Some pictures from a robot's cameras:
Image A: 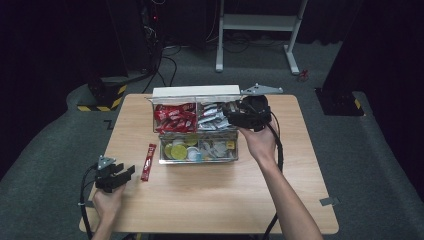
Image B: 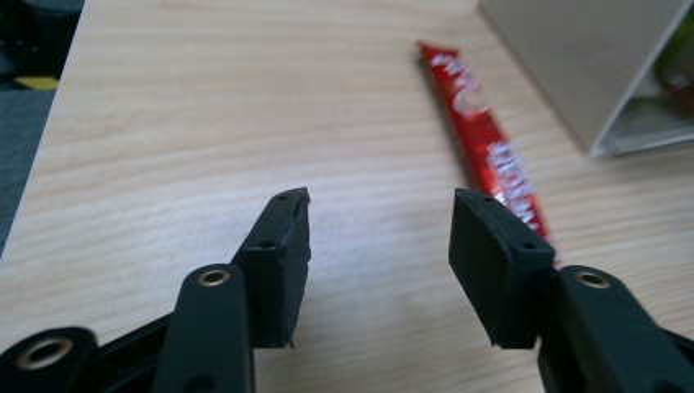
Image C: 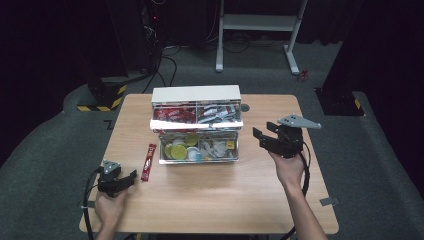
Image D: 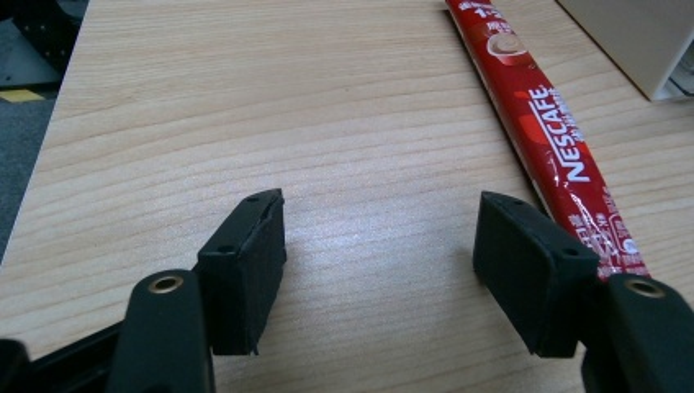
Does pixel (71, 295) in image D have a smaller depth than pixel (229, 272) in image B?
No.
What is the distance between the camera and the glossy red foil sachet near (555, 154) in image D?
~4.5 inches.
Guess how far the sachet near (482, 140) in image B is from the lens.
~5.8 inches.
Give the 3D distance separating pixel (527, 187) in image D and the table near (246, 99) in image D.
~4.4 inches.
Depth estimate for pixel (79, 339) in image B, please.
~2.1 inches.
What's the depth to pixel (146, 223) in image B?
~5.0 inches.
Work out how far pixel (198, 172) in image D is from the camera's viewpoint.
~4.9 inches.
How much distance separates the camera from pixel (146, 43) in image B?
~6.9 inches.
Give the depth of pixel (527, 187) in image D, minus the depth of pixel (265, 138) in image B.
-1.2 inches.
